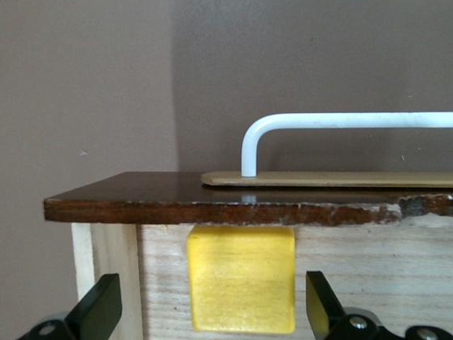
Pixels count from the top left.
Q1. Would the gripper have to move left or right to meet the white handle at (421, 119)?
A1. right

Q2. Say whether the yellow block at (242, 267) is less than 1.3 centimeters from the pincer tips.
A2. no

